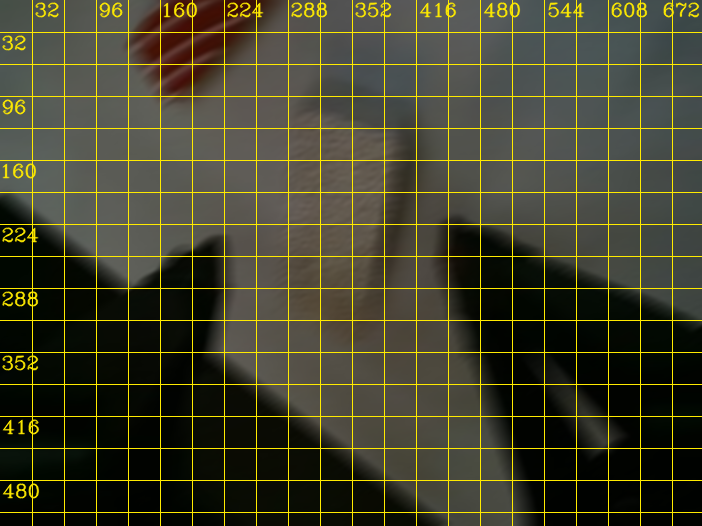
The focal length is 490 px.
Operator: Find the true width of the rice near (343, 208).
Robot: About 3.6 cm
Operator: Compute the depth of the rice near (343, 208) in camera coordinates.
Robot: About 17.9 cm
